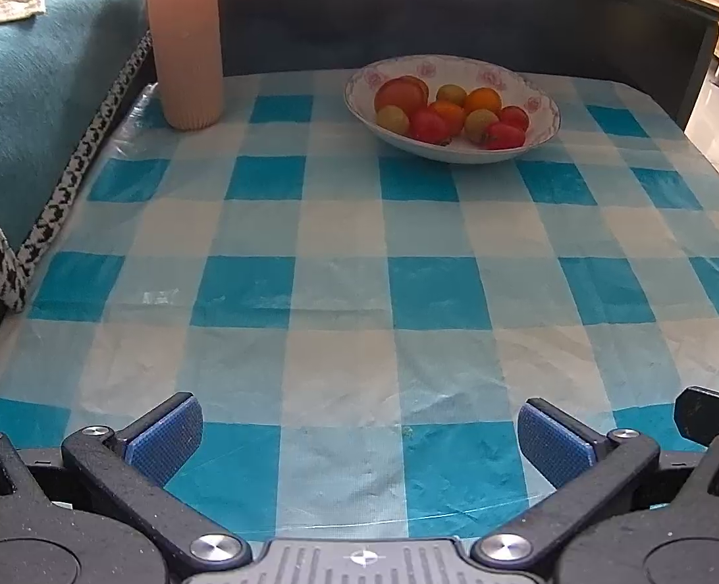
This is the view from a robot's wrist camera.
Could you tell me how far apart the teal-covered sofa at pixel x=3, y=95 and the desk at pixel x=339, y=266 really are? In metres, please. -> Around 0.244 metres.
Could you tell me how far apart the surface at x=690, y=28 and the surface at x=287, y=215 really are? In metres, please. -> Around 0.514 metres.
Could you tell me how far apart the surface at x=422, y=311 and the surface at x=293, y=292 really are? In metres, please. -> Around 0.075 metres.
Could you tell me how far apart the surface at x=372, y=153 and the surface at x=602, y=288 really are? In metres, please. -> Around 0.204 metres.
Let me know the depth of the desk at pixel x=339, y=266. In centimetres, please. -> About 30.1 centimetres.
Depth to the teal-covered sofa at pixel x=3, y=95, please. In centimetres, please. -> 22.8 centimetres.
